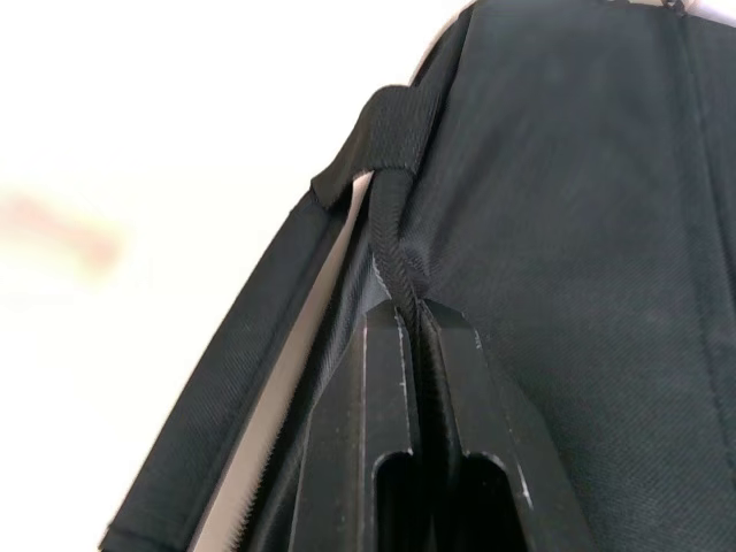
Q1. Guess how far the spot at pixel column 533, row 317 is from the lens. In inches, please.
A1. The spot at pixel column 533, row 317 sits about 4.0 in away.

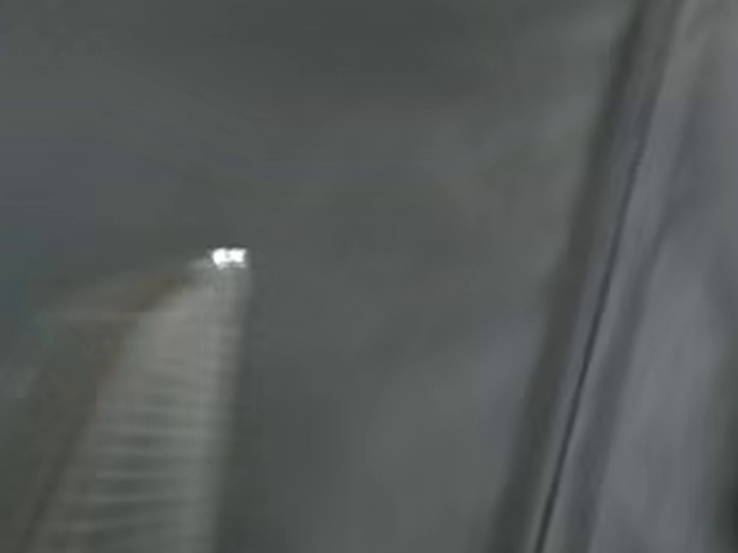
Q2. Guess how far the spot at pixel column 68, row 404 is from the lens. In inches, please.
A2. The spot at pixel column 68, row 404 sits about 2.7 in away.

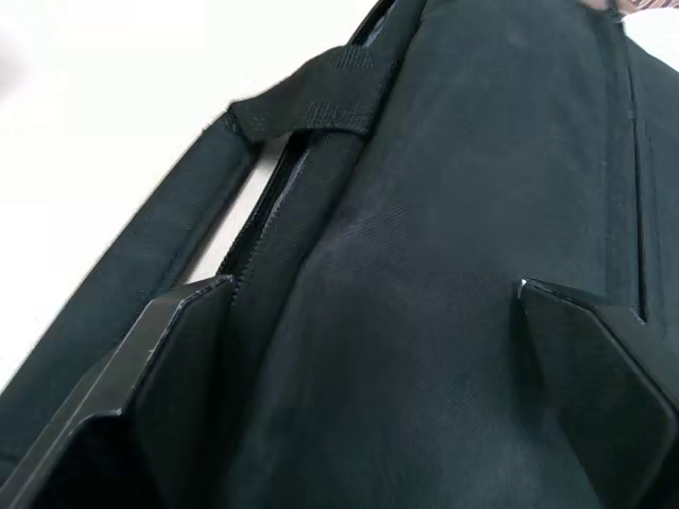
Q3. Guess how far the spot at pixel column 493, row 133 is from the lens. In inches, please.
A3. The spot at pixel column 493, row 133 sits about 5.1 in away.

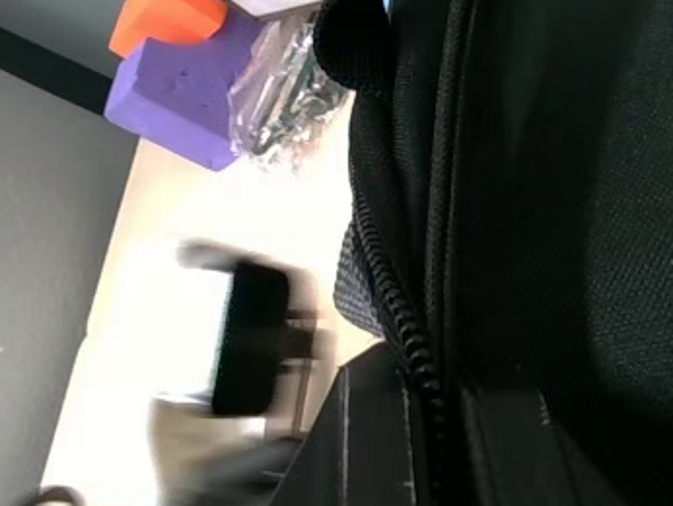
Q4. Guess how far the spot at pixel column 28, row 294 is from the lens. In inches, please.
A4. The spot at pixel column 28, row 294 sits about 29.9 in away.

